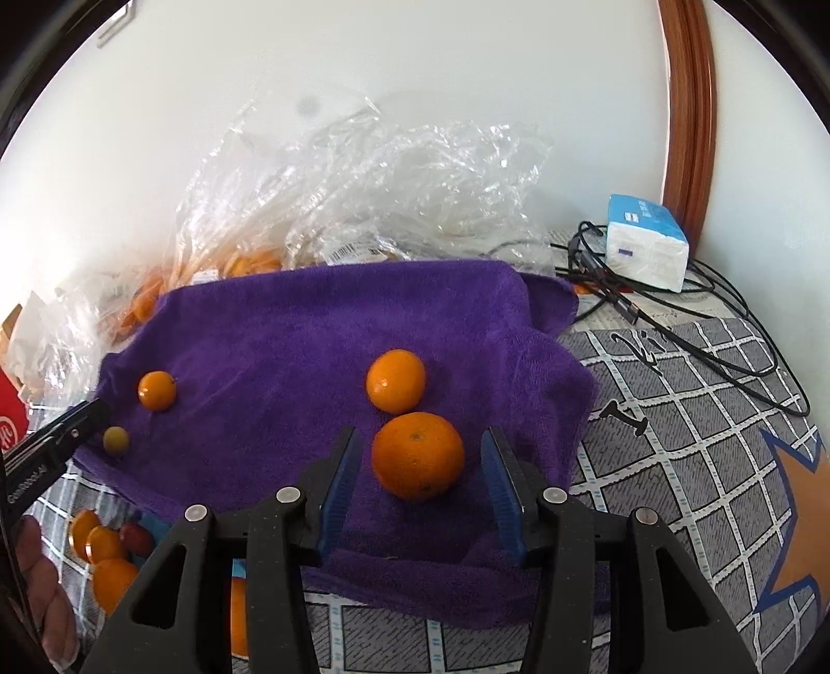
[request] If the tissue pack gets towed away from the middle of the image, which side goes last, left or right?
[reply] left
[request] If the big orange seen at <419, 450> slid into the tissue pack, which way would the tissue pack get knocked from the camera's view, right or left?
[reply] right
